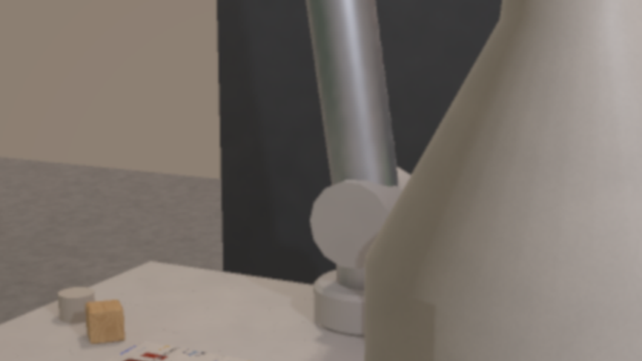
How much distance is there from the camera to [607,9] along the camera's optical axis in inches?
8.34

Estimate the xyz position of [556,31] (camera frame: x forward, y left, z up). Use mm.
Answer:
(213, -46, 29)

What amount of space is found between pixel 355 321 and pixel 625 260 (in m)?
0.67

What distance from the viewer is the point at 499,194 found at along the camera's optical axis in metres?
0.21

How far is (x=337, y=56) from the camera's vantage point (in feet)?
2.79

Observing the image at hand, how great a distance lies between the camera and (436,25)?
107.7 cm

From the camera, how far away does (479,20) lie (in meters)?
1.06

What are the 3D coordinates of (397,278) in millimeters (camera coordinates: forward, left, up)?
(219, -16, -20)

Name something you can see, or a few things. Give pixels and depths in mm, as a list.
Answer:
- block [105,321]: 848 mm
- bottle [569,308]: 197 mm

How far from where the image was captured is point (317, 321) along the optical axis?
89.3 centimetres

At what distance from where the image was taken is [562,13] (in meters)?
0.21

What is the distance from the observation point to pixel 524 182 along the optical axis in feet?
0.68
